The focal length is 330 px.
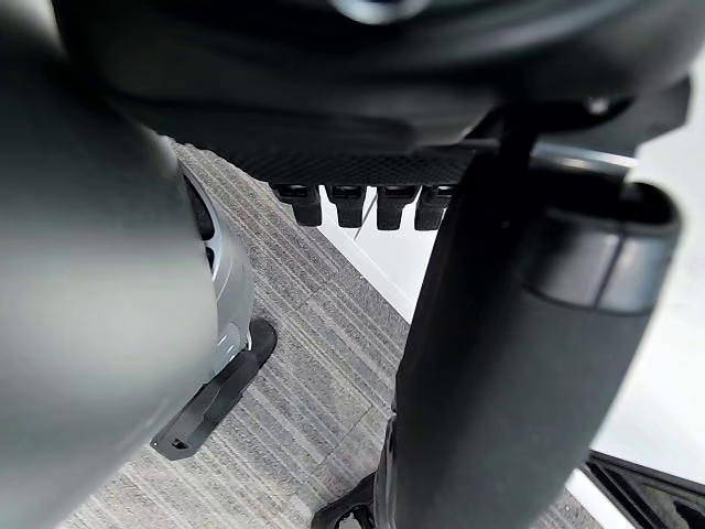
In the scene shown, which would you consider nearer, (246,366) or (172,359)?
(172,359)

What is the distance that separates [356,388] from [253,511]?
0.245 meters

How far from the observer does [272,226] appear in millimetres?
598

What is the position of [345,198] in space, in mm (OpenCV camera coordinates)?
(-9, -32, 127)

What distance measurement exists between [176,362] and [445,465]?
57mm

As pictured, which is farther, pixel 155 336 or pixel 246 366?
pixel 246 366

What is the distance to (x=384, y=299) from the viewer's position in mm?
614

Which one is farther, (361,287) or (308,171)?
(361,287)

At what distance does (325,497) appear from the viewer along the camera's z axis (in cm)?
54.0

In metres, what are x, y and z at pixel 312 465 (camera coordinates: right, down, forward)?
(-0.094, 0.305, 0.545)

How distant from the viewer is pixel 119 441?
0.203 ft

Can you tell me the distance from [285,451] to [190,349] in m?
0.546

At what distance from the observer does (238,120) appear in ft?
0.172

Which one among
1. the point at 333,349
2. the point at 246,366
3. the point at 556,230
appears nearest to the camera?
the point at 556,230

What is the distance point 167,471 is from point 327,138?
632 mm

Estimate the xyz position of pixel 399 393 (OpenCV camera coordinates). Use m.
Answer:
(0.006, 0.021, 0.060)

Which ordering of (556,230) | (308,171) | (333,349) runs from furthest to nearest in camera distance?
(333,349)
(308,171)
(556,230)

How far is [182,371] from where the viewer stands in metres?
0.073

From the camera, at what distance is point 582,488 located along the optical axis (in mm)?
556

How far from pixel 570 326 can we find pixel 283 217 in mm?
605

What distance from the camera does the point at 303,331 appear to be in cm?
57.8

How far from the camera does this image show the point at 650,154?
0.166 metres

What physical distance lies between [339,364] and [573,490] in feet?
1.563
